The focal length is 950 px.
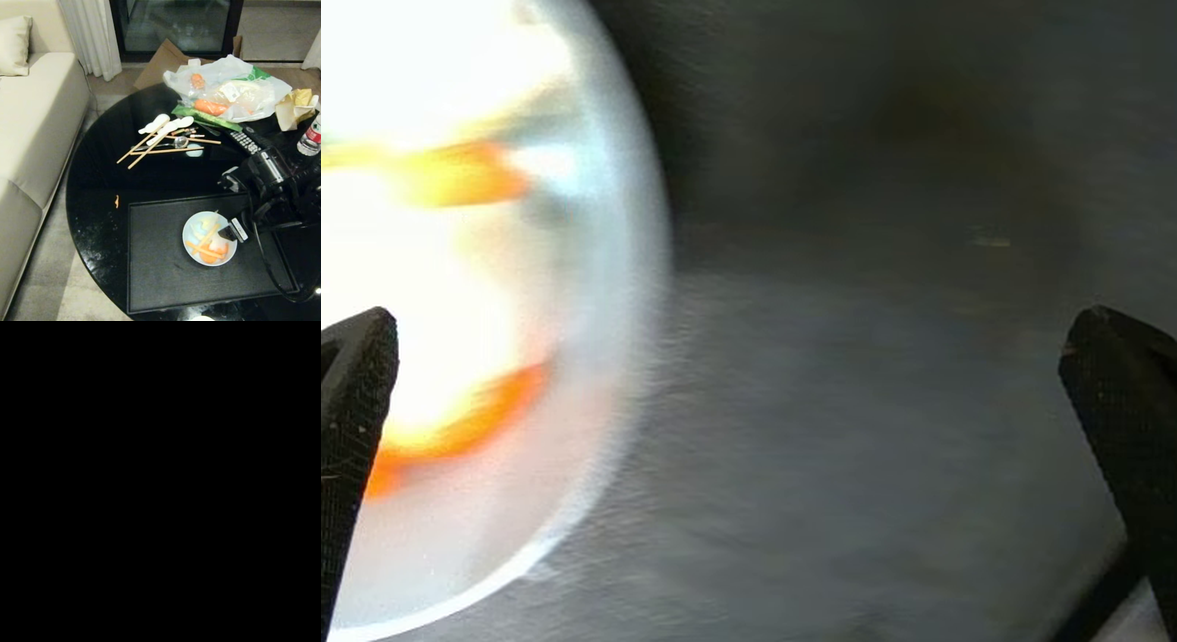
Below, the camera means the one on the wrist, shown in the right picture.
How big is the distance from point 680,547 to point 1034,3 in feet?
0.41

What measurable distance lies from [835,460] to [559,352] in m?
0.06

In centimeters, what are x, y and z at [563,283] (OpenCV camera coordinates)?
(-3.5, -0.7, 17.6)

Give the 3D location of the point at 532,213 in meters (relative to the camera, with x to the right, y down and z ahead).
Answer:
(-0.040, -0.020, 0.171)

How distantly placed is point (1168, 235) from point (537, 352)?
120 mm

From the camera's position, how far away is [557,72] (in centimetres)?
16.4

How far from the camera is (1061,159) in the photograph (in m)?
0.18

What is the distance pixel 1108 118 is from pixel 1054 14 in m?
0.02

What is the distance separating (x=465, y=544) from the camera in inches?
7.23

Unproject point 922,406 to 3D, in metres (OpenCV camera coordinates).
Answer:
(0.034, 0.017, 0.191)

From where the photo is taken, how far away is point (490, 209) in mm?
170

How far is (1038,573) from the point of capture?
201mm

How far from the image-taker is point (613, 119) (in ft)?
0.56

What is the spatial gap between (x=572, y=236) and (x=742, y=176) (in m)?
0.03

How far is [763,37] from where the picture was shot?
0.17 metres

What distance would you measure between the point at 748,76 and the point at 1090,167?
0.07 metres

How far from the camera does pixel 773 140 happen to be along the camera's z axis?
0.18m

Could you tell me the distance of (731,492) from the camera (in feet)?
0.64
